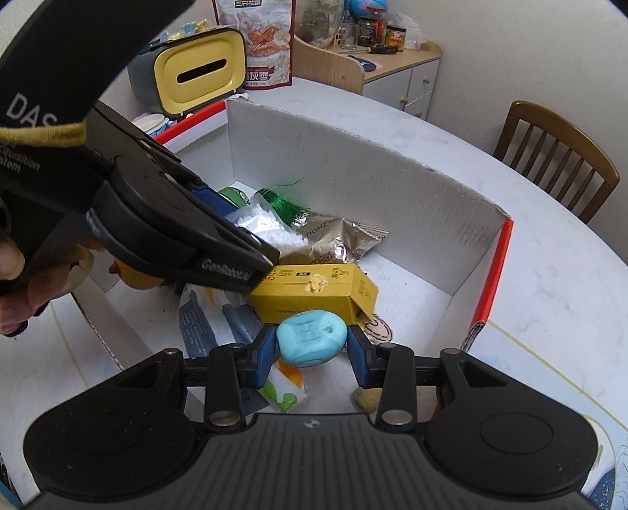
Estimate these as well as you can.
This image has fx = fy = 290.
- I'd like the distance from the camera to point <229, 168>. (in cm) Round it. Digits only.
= 31
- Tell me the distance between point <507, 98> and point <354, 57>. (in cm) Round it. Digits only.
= 61
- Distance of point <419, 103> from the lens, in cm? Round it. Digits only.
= 80
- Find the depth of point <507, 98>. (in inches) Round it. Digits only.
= 29
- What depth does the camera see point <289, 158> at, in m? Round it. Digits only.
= 0.26
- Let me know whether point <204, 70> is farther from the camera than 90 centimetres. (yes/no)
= no
